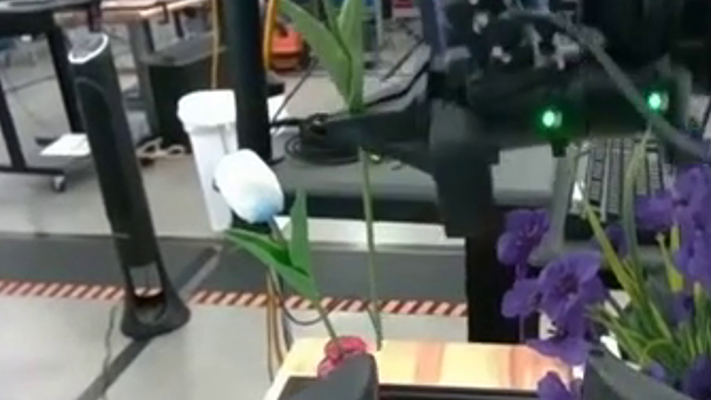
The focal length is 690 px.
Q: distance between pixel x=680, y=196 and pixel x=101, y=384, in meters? 2.27 metres
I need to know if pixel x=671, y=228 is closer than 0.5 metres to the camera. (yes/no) yes
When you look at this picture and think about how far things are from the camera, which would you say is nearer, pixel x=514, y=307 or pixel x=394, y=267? pixel x=514, y=307
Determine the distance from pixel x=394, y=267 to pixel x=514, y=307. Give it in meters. 2.27 metres
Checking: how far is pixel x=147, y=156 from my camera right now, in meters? 4.44 metres
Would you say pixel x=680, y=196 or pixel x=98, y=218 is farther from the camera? pixel x=98, y=218
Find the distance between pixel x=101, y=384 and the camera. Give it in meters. 2.25 metres
